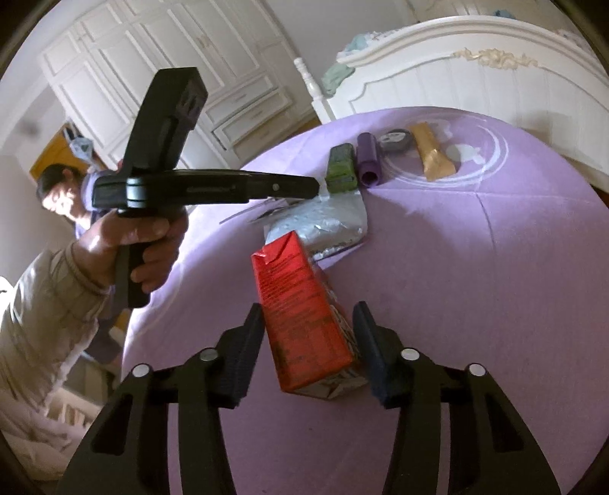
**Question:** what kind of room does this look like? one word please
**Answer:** bedroom

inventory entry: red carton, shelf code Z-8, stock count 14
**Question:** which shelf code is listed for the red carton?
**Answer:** the red carton is listed under shelf code Z-8.

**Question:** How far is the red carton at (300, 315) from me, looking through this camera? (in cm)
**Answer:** about 10.7 cm

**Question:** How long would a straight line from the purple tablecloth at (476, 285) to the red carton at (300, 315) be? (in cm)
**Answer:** about 10.8 cm

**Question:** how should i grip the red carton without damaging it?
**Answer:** close the jaws gently on its two opposite sides and stop once it's held, so the carton doesn't get crushed.

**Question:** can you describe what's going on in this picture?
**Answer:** a black gripper is reaching toward a red carton on a round purple surface, with a silver packet and a few small items behind it. a hand on the left holds a black handheld device, and another person is in the background. there's a white headboard and white cabinets further back.

